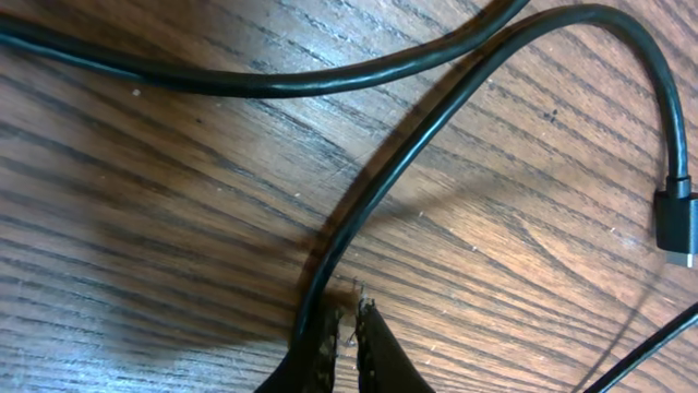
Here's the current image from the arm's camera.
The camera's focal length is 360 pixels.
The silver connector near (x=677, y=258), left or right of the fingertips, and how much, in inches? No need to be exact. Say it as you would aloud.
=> Right by five inches
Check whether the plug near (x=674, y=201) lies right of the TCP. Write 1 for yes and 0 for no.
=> 1
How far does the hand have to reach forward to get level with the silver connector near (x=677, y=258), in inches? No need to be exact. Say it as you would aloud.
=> Two inches
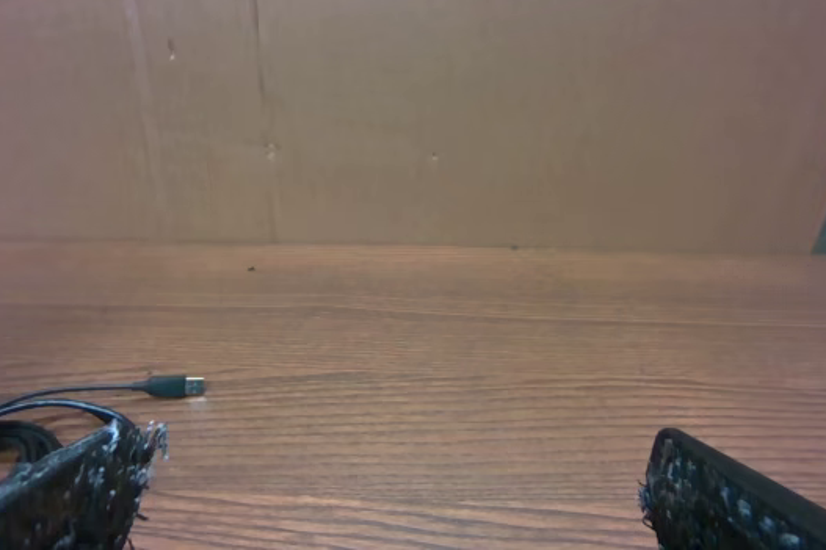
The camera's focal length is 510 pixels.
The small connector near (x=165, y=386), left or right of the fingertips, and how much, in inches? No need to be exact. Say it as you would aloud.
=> Left by seven inches
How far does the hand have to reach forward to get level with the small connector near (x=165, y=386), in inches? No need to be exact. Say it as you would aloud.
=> Ten inches
